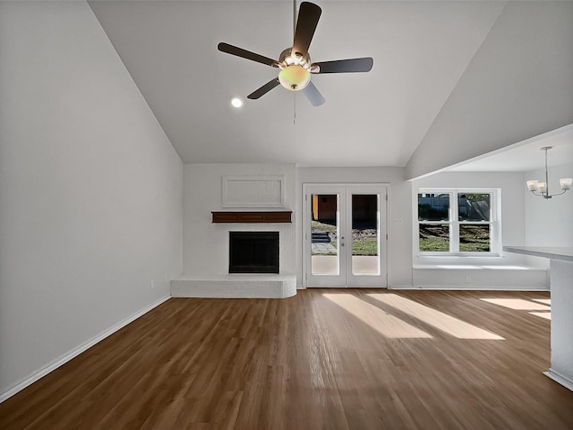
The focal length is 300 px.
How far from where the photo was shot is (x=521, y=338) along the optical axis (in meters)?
3.49

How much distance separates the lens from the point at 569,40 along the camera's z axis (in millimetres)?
2428

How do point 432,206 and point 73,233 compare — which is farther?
point 432,206

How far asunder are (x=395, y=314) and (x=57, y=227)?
4.23 meters

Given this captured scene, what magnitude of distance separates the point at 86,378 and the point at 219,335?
52.6 inches

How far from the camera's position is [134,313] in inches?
165

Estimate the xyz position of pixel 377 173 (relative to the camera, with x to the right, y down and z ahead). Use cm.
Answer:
(186, -84, 617)

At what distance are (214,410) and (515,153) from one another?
5158 millimetres

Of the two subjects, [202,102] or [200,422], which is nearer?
[200,422]

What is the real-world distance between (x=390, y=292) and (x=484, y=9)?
444cm

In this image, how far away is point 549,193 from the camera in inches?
228

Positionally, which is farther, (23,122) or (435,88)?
(435,88)

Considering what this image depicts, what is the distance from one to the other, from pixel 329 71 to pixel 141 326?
3.70 metres

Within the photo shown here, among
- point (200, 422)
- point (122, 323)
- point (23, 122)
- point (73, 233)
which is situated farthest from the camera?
point (122, 323)

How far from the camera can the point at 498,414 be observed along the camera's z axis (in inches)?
82.6

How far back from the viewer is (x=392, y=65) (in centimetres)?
399

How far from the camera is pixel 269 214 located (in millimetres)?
5848

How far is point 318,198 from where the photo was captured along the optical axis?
20.4 ft

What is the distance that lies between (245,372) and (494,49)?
422 centimetres

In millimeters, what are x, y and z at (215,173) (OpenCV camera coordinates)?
(-1406, -823, 6035)

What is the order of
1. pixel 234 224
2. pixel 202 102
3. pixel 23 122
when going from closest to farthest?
pixel 23 122, pixel 202 102, pixel 234 224

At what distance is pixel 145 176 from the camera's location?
4.44m

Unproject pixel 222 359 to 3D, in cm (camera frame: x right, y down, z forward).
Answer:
(-62, 140, 294)
